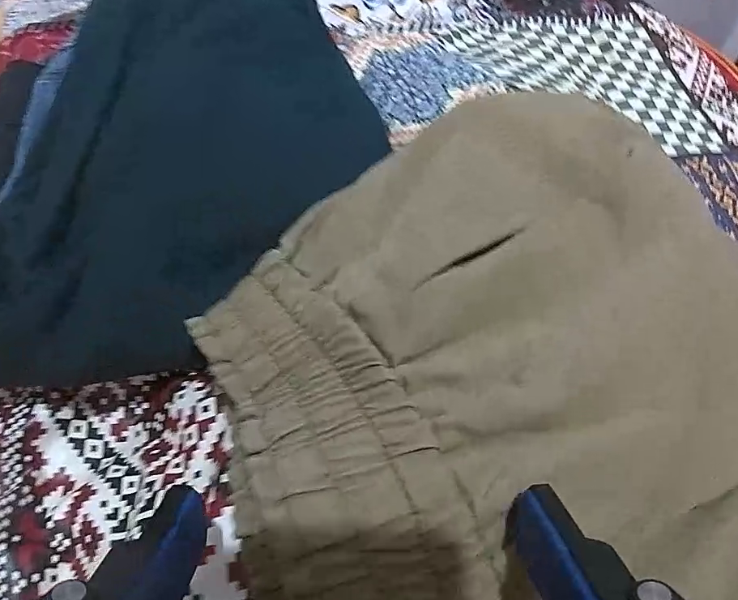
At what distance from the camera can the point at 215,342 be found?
7.00 inches

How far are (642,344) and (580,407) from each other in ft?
0.104

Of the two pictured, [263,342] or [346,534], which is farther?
[263,342]

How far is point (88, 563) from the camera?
0.174m

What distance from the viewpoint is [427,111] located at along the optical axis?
11.59 inches

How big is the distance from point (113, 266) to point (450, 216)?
6.12 inches

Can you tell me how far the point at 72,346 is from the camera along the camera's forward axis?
0.651ft

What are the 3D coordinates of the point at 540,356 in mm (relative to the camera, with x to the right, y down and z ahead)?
(50, 15, 137)

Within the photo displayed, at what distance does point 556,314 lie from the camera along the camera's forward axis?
0.151 metres

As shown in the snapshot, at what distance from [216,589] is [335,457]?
0.065 m

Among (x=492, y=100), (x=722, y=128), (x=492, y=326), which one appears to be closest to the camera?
(x=492, y=326)

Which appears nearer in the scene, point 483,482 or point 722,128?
point 483,482

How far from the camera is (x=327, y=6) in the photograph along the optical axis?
1.413ft

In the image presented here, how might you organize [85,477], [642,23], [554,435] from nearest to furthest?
[554,435] → [85,477] → [642,23]

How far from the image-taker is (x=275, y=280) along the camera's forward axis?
189mm

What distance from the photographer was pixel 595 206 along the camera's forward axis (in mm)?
185

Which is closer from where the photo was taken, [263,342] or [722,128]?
[263,342]

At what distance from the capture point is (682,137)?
1.229ft

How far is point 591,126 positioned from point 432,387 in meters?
0.161

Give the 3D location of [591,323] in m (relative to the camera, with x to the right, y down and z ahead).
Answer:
(0.069, 0.006, 0.144)

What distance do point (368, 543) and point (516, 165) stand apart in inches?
6.52

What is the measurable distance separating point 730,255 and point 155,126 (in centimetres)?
28.6

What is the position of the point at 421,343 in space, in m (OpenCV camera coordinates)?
(0.016, 0.013, 0.149)
